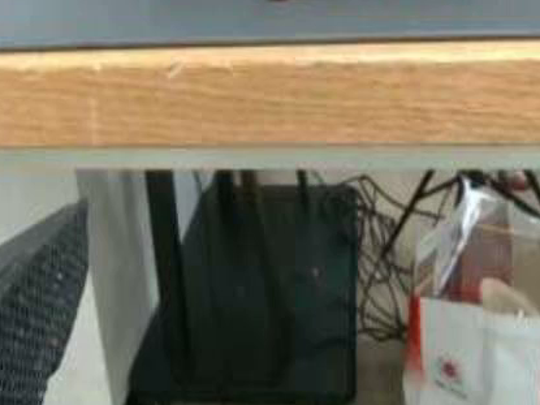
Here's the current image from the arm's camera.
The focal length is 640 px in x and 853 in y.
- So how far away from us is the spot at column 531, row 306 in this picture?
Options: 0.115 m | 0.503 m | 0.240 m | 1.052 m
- 1.052 m
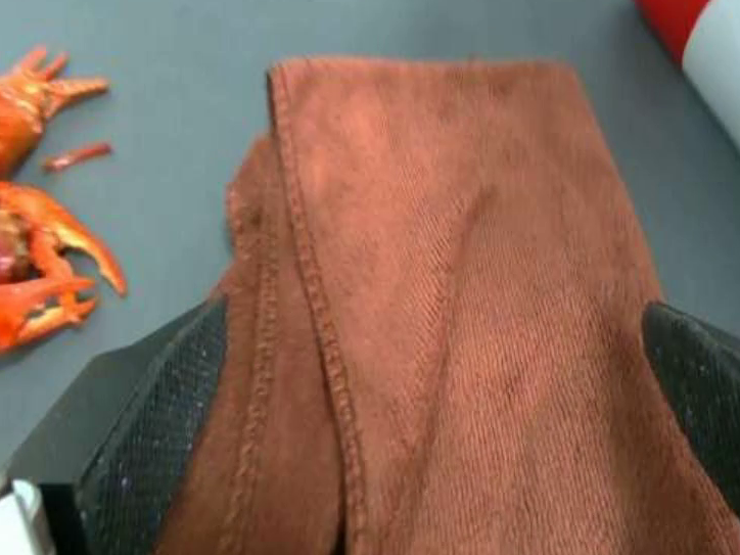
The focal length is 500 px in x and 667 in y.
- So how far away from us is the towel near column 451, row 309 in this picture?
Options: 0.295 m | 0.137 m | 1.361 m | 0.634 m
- 0.137 m
